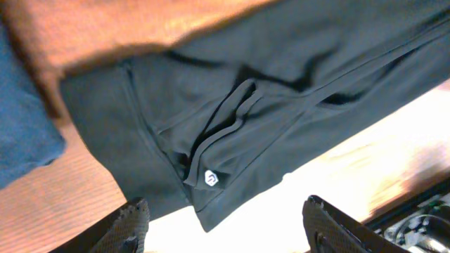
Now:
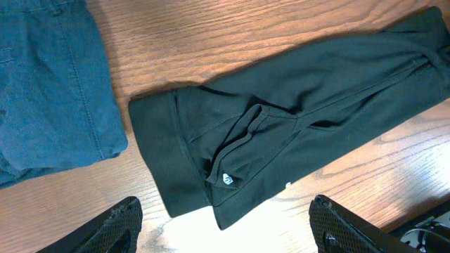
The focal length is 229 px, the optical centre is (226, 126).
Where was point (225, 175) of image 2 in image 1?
[208, 172]
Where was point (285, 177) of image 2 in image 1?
[283, 166]
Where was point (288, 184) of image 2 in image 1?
[286, 174]
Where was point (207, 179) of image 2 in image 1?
[185, 181]
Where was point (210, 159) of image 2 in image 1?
[187, 155]
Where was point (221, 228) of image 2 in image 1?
[205, 230]
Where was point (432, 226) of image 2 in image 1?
[437, 206]
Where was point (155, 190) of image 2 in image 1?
[118, 191]
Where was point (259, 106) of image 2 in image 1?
[252, 83]
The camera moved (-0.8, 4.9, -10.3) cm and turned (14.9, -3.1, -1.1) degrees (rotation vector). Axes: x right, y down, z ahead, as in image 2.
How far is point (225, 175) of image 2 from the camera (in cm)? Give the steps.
Match in image 1: (208, 172)
Lens distortion: small
Without the rotation = (208, 172) rotated by (-14.9, 3.1, 1.1) degrees = (218, 238)
Disparity in y = 238 − 175 = 63 px
Pixels from centre = 238 − 126 = 112 px
Depth = (focal length × move down − pixels from centre × move ahead) ÷ disparity = (229 × 4.9 − 112 × (-10.3)) ÷ 63 = (1122.1 − (-1153.6)) ÷ 63 = 2275.7 ÷ 63 = 36.1 cm
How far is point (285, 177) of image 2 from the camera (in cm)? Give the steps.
Match in image 1: (283, 166)
Lens distortion: small
Without the rotation = (283, 166) rotated by (-14.9, 3.1, 1.1) degrees = (301, 234)
Disparity in y = 234 − 177 = 57 px
Pixels from centre = 234 − 126 = 108 px
Depth = (focal length × move down − pixels from centre × move ahead) ÷ disparity = (229 × 4.9 − 108 × (-10.3)) ÷ 57 = (1122.1 − (-1112.4)) ÷ 57 = 2234.5 ÷ 57 = 39.2 cm
